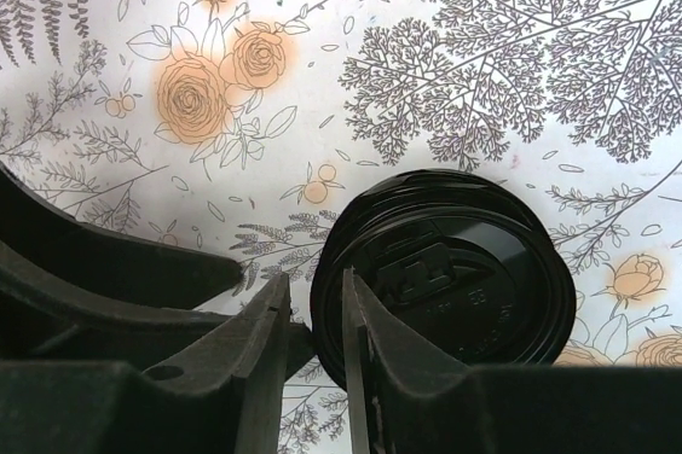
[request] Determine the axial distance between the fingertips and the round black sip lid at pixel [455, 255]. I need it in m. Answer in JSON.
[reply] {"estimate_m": 0.024}
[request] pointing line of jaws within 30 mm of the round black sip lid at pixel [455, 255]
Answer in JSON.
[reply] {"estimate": false}
